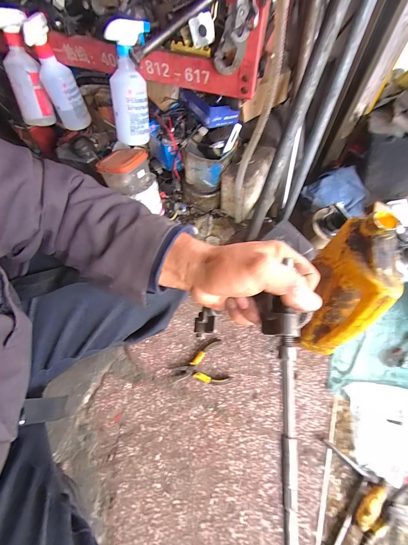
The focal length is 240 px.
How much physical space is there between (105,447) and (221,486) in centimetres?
25.7

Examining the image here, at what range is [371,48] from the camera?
533mm

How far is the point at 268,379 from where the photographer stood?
0.600 meters

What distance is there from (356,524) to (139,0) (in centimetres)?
114.5

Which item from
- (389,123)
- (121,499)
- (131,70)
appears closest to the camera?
(131,70)

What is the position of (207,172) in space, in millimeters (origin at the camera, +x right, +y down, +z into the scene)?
(8, -281, 659)

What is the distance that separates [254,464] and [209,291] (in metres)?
0.504

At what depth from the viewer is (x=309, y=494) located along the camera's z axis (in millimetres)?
519

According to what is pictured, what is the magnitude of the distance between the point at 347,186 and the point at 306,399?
24.87 inches

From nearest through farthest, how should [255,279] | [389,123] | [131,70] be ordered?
[255,279], [131,70], [389,123]

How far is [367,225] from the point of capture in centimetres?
43.9

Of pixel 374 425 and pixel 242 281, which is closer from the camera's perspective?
pixel 242 281

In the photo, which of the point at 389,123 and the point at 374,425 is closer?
the point at 374,425

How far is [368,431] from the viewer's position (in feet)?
1.808

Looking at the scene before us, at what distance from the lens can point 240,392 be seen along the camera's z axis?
0.592m

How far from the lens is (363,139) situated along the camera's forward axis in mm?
776

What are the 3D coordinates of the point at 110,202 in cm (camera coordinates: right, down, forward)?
(-10.1, -7.7, 25.9)

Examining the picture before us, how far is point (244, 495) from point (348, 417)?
272 millimetres

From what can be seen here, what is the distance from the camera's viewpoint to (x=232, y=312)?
245 mm

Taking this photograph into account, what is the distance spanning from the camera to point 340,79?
19.13 inches

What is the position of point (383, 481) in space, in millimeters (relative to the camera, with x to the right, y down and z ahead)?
(346, 399, 502)

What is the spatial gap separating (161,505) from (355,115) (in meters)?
1.112

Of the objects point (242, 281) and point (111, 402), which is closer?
point (242, 281)
